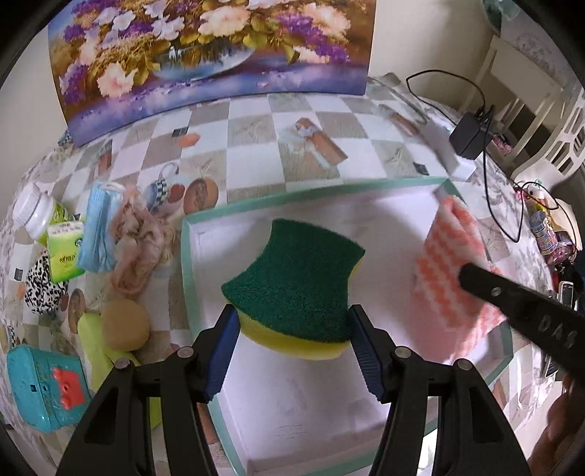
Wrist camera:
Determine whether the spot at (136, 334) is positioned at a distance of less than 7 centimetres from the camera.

Nope.

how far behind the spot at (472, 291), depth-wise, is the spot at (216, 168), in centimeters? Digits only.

12.3

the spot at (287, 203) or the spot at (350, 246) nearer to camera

spot at (350, 246)

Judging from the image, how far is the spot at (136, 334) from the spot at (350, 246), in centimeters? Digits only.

19.0

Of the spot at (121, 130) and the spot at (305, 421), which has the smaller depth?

spot at (305, 421)

